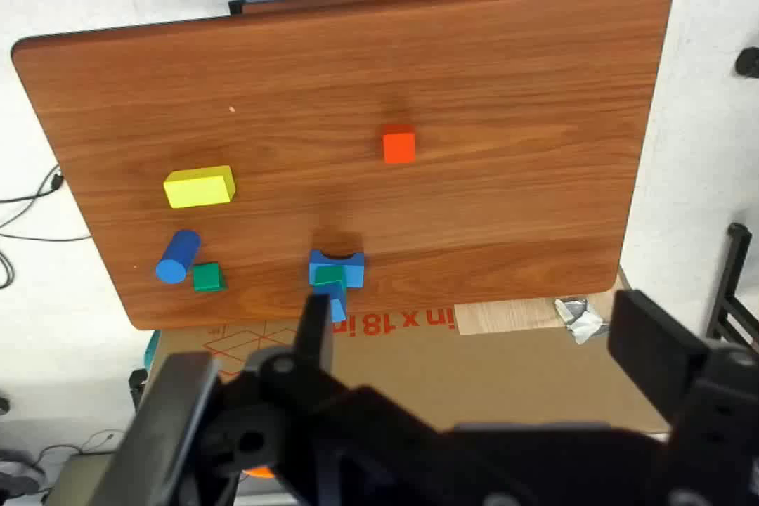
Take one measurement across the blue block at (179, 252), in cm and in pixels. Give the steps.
Real size ≈ 6.3 cm
Edges: (165, 281), (191, 230)
Apparent size = √((191 - 165)² + (281 - 230)²) = 57 px
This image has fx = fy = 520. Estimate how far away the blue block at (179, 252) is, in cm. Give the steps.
Distance from the camera = focal length · real size / apparent size = 520 · 6.3 / 57 = 57.5 cm
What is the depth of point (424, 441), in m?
0.084
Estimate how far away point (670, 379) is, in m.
0.130
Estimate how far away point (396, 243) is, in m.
0.582
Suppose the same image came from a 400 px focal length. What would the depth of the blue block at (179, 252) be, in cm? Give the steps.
Distance from the camera = focal length · real size / apparent size = 400 · 6.3 / 57 = 44.2 cm
